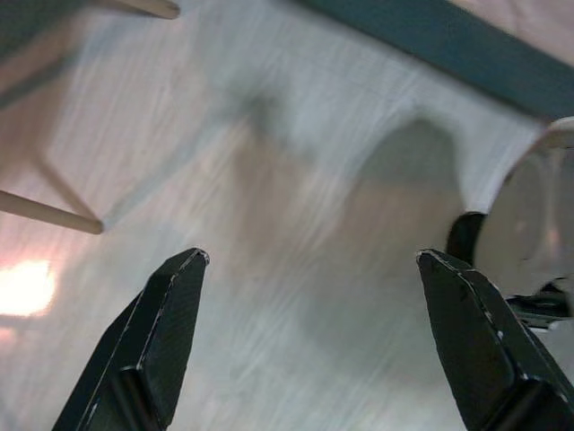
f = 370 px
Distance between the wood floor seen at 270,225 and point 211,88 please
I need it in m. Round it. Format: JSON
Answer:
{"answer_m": 0.23}
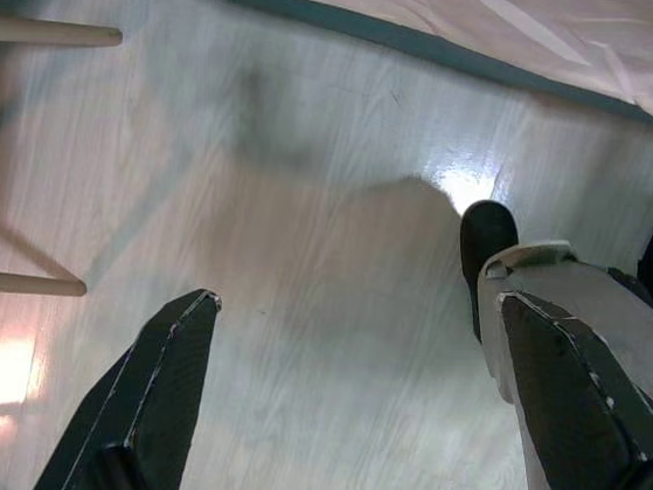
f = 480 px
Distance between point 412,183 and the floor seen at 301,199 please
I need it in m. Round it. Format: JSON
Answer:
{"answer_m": 0.15}
